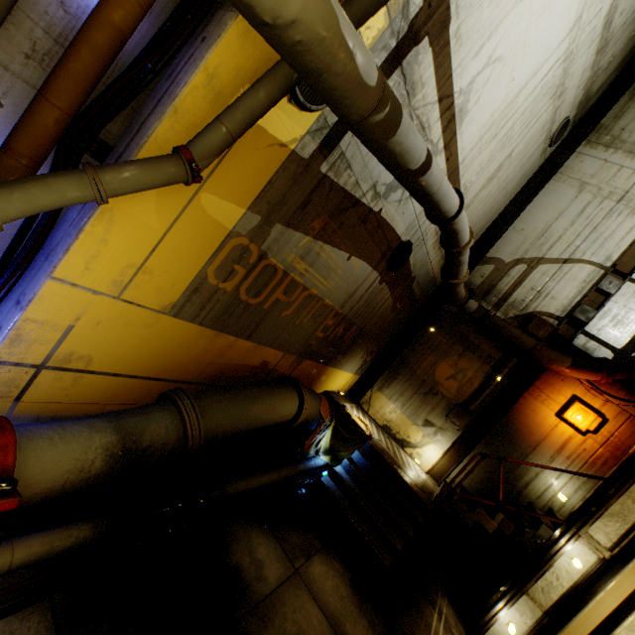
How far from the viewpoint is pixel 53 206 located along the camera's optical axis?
2412mm

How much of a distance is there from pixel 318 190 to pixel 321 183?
0.34 ft

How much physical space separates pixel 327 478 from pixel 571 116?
40.9ft

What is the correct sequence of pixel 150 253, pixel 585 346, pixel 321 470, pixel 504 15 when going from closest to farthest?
pixel 150 253 → pixel 504 15 → pixel 321 470 → pixel 585 346

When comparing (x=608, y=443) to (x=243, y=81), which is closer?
(x=243, y=81)

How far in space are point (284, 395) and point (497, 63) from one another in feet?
22.7

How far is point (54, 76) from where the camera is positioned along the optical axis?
2.35 meters

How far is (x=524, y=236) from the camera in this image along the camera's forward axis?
10188 millimetres

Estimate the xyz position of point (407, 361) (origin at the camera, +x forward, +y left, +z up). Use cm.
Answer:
(1075, -304, -149)

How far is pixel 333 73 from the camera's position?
2.38m

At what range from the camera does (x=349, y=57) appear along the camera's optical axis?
2352 mm

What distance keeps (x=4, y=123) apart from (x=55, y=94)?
1.98 ft

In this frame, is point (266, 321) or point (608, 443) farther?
point (608, 443)

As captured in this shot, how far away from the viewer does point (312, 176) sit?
4379mm

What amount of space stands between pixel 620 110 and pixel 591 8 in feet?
16.5

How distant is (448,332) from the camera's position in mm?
10414

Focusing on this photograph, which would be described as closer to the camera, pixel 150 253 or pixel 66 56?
pixel 66 56

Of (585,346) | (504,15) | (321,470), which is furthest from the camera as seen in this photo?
(585,346)

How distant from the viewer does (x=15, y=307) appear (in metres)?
3.12

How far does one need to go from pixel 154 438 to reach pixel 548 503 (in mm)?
9768

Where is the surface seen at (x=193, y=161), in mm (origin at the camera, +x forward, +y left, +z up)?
(2836, 1103, 1396)

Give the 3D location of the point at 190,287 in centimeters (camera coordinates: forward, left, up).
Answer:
(416, 166, 40)

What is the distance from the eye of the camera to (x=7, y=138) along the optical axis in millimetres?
2414
